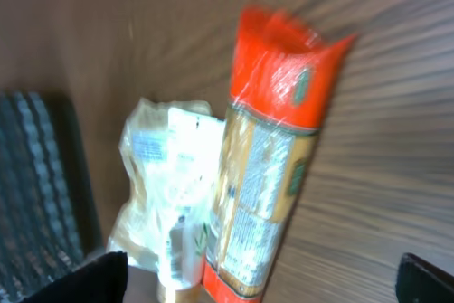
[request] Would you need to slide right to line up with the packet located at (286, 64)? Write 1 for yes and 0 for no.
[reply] 1
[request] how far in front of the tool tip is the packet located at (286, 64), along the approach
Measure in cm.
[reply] Approximately 12.6 centimeters.
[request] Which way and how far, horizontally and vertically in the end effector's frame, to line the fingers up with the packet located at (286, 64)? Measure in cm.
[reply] 1.6 centimeters to the right / 4.9 centimeters up.
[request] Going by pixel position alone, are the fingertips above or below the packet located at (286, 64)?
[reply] Below.
